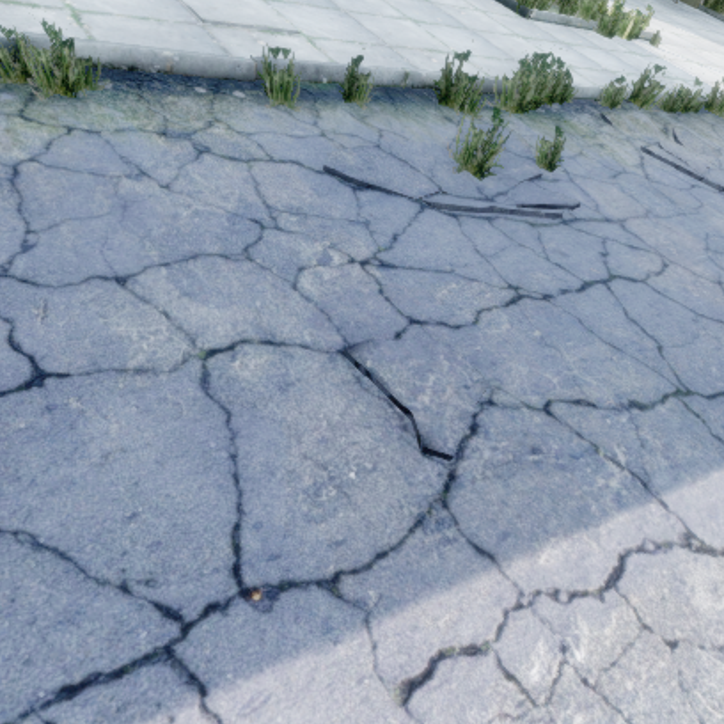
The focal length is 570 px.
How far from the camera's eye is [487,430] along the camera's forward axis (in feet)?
8.15

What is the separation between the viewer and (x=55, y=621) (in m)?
1.66

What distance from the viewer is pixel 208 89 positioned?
4.41 meters

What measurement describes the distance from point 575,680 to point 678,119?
25.7ft

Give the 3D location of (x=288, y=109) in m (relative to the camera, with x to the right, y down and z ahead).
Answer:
(-0.52, -1.90, 4.50)

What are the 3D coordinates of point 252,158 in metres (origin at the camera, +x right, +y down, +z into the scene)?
(-0.67, -1.29, 3.81)

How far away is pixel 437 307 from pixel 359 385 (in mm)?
793

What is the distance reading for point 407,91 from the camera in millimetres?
5432

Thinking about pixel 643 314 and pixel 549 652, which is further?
pixel 643 314

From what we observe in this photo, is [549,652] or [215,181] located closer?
[549,652]

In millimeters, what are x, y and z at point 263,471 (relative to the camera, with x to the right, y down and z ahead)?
(-347, 405, 2124)

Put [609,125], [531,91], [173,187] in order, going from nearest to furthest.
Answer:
1. [173,187]
2. [531,91]
3. [609,125]

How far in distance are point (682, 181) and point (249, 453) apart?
17.8 feet

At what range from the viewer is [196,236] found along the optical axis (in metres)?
3.08

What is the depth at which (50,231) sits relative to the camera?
113 inches

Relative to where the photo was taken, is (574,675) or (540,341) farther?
(540,341)

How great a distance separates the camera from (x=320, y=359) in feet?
8.55

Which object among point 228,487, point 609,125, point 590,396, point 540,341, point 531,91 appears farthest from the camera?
point 609,125

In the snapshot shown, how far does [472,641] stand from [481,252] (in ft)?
8.06

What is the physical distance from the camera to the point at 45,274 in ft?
8.72

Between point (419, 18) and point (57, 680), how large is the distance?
813 cm

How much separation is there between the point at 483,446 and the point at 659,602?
0.91 metres

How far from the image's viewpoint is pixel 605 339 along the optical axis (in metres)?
3.19
